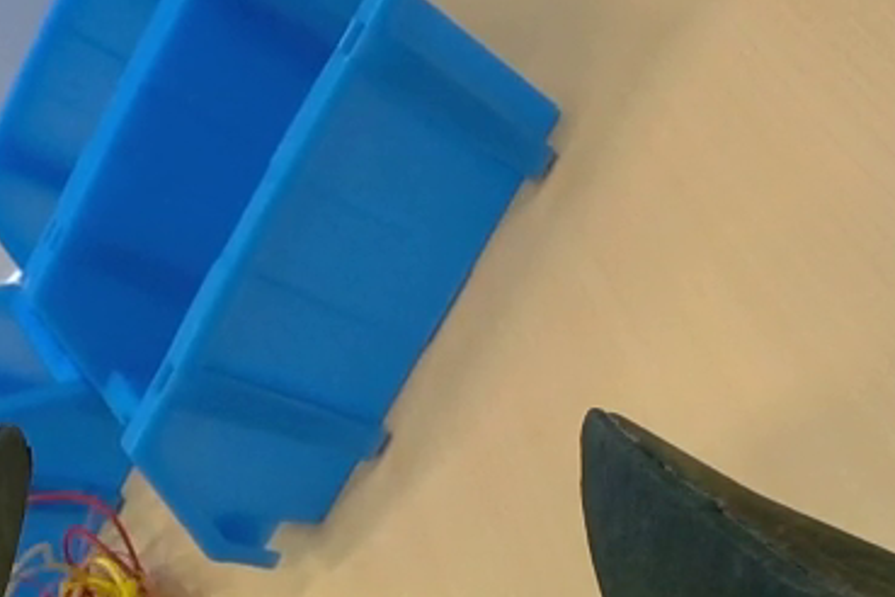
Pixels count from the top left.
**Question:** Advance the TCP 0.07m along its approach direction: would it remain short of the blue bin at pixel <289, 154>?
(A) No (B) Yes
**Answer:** B

